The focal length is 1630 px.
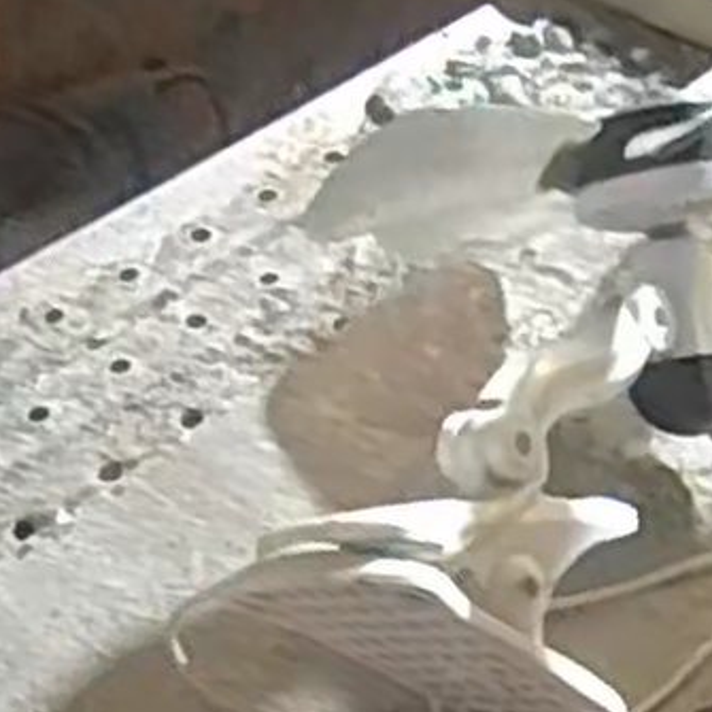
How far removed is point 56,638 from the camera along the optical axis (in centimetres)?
66.0

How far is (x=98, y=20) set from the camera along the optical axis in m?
1.51

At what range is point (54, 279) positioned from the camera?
0.91 metres

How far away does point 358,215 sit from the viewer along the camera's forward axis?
2.121 ft

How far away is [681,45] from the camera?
1052 millimetres

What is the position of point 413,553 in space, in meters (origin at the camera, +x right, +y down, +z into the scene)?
(0.018, 0.062, 0.511)

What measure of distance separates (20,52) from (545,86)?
61.9 cm

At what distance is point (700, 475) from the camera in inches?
27.57

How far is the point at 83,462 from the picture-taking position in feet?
2.57

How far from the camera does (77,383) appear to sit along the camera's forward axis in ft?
2.72

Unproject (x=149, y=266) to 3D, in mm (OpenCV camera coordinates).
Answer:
(-114, -49, 904)

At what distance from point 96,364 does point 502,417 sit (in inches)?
12.80

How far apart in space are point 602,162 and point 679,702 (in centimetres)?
22.7

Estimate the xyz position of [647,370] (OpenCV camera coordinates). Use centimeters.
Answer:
(11.5, 0.6, 64.7)

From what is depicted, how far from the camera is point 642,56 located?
3.412 feet

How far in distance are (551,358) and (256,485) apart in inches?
6.25
